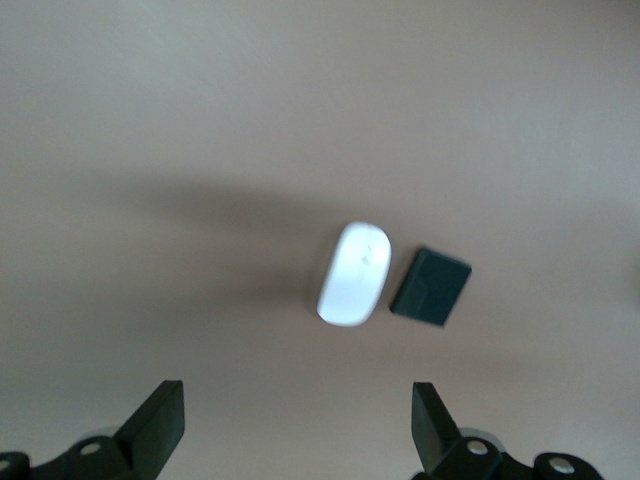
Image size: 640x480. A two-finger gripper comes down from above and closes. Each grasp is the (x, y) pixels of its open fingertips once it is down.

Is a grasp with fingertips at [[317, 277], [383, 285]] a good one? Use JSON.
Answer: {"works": true}

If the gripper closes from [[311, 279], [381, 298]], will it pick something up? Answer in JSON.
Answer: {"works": true}

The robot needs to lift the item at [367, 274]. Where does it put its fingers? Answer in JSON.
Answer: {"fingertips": [[319, 267], [385, 281]]}

